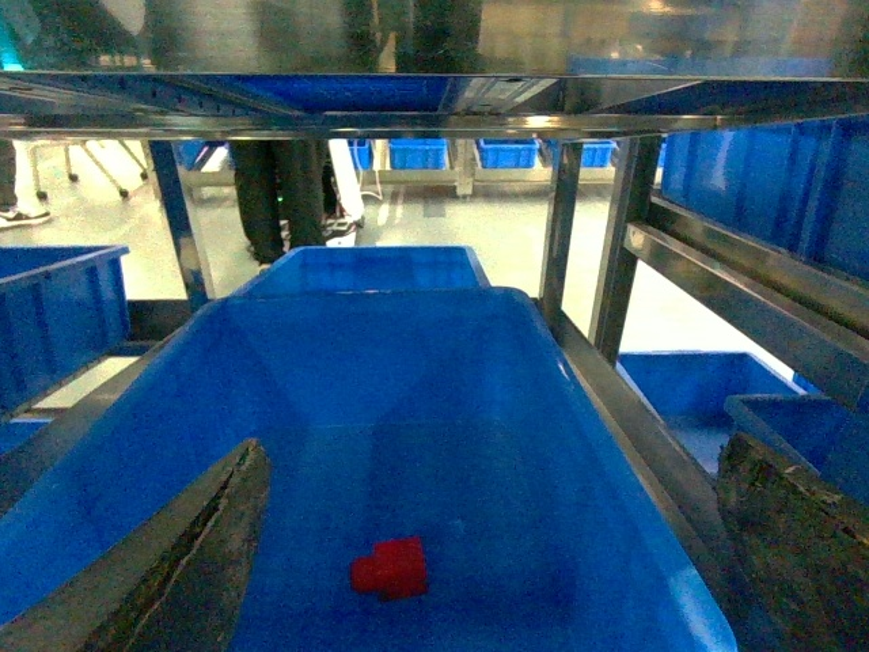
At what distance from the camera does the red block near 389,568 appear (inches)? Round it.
16 inches
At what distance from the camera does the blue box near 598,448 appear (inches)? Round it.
13 inches
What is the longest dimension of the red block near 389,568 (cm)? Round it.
6 centimeters
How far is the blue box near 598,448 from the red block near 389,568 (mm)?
192 millimeters
